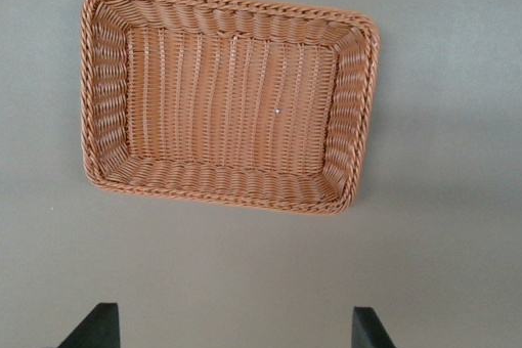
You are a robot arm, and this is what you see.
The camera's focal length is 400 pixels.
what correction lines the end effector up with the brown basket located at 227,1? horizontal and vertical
Translate 2.8 centimeters to the left and 23.6 centimeters up.
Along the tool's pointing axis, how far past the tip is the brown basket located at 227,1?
30.4 centimeters from the fingertips.
